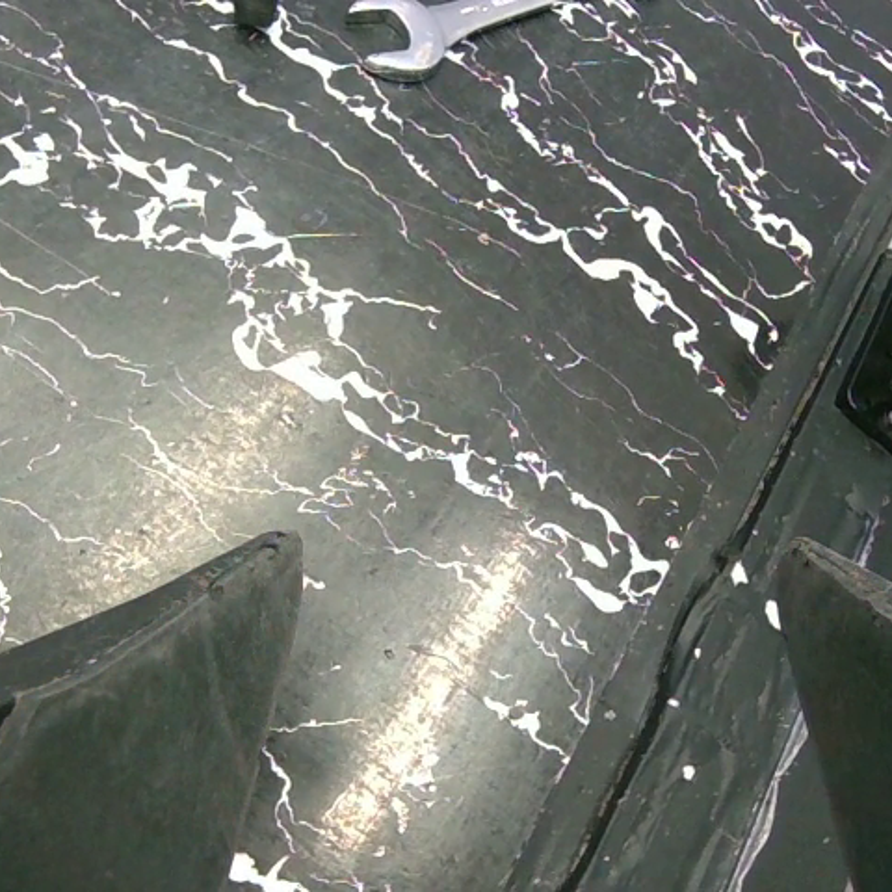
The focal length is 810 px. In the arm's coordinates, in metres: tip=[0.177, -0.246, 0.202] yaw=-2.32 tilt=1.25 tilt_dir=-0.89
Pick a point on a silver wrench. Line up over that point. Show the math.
Silver wrench: at (396, 64)
Where the gripper would land: (343, 648)
Offset right in the image ≈ -0.002 m
Offset up in the image ≈ 0.280 m
Image right, in the arm's axes = (cos(yaw), sin(yaw)) = (cos(-2.32), sin(-2.32)) = (-0.681, -0.732)
Image up, in the arm's axes = (-sin(yaw), cos(yaw)) = (0.732, -0.681)
Move = offset right * image right + offset up * image up = -0.002 * (-0.681, -0.732) + 0.280 * (0.732, -0.681) = (0.206, -0.189) m
New position = tip + move = (0.177, -0.246) + (0.206, -0.189) = (0.383, -0.435) m
Distance to move = sqrt(0.206^2 + (-0.189)^2) = 0.280 m
Lined up to begin with (within 0.02 m)? 0.280 >= 0.02, so no
